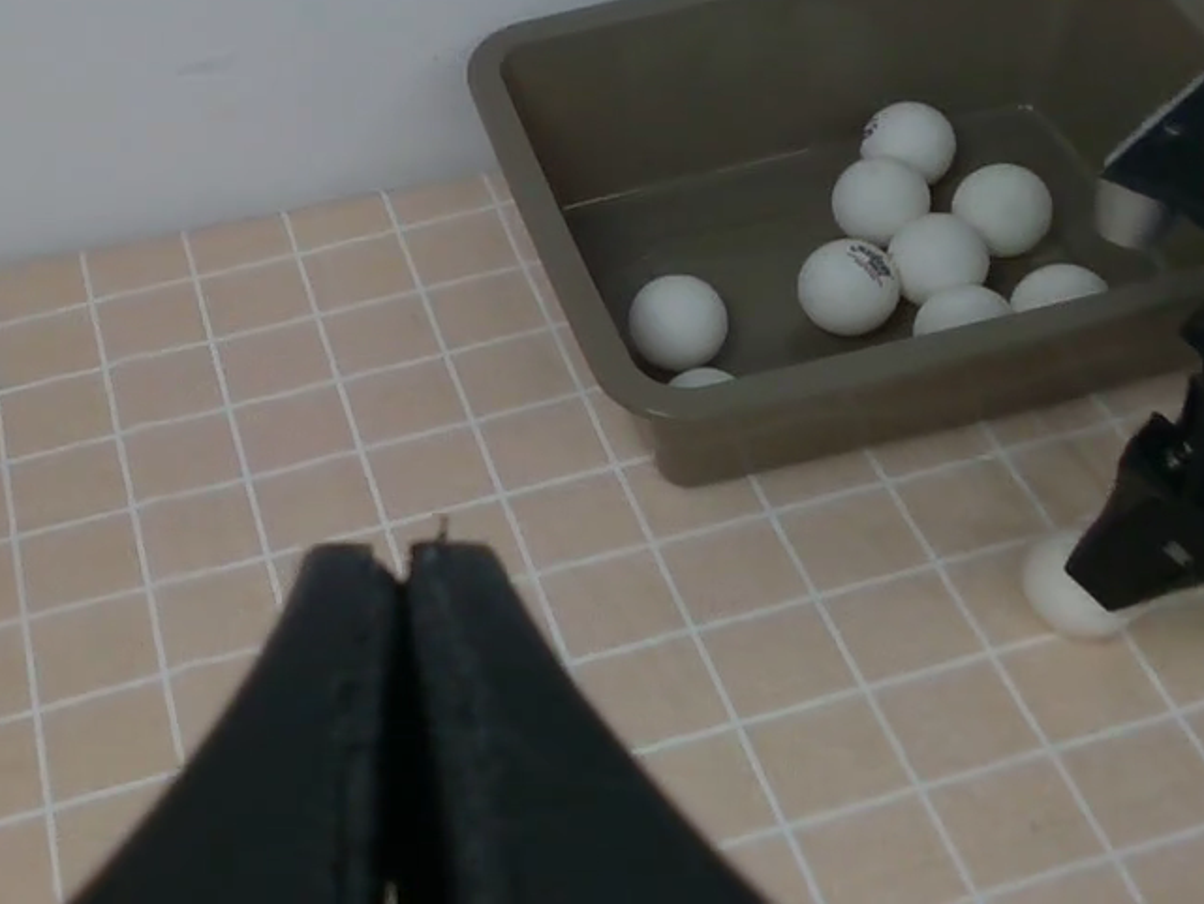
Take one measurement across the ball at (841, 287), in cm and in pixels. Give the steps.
Physical size ≈ 4.0 cm
Opposite edges: (797, 287), (898, 287)
Apparent size = 898 - 797 = 101 px
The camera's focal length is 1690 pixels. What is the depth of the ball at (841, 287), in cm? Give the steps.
Depth = focal length × physical size / apparent size = 1690 × 4.0 / 101 = 66.9 cm
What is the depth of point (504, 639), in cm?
9.9
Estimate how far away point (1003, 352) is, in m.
0.600
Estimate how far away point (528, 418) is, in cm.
70.9
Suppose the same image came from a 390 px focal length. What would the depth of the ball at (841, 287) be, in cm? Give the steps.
Depth = focal length × physical size / apparent size = 390 × 4.0 / 101 = 15.4 cm
